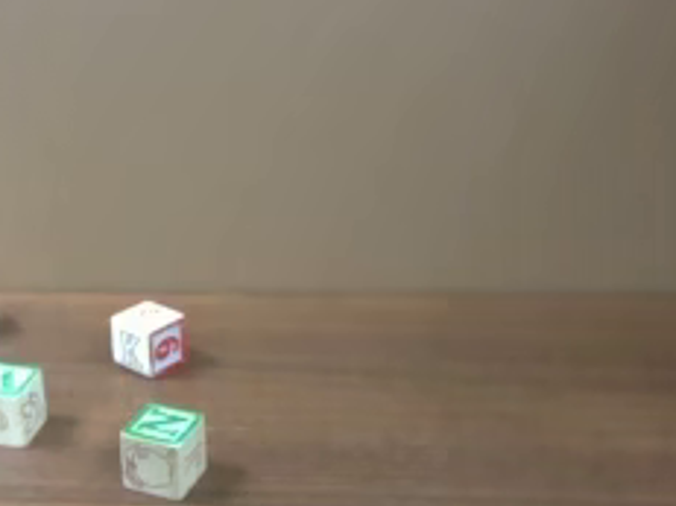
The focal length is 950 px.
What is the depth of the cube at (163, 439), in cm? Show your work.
True size ≈ 4.1 cm
Edges: (163, 405), (163, 495)
Size in pixels = 495 − 405 = 90 px
Distance = focal length × true size / size in pixels = 950 × 4.1 / 90 = 43.3 cm
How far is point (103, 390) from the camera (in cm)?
51.9
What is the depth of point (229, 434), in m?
0.478
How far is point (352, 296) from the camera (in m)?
0.634
